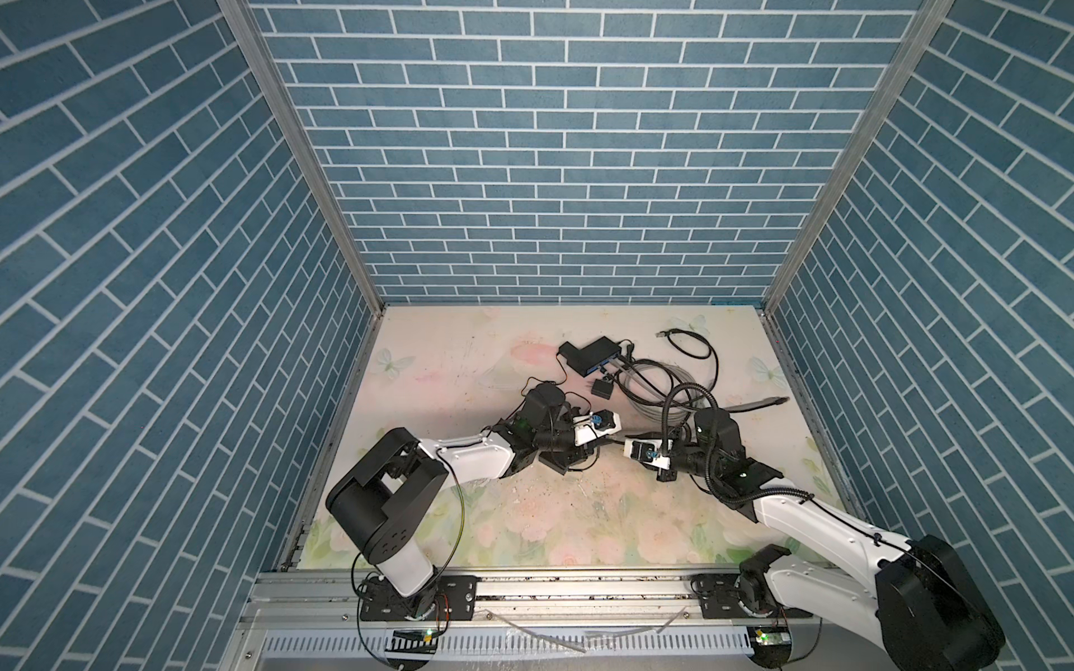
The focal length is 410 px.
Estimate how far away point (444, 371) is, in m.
1.090
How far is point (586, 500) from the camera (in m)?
0.874
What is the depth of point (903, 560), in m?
0.449
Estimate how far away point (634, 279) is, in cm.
121.5
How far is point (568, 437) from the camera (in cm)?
76.5
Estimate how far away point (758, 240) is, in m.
1.107
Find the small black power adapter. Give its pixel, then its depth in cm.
(602, 388), 103.7 cm
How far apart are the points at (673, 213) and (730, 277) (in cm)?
29.6
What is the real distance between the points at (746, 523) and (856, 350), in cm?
45.9
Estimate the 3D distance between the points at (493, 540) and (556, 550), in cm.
12.7
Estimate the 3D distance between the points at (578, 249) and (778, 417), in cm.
66.4
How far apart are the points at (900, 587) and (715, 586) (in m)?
0.405
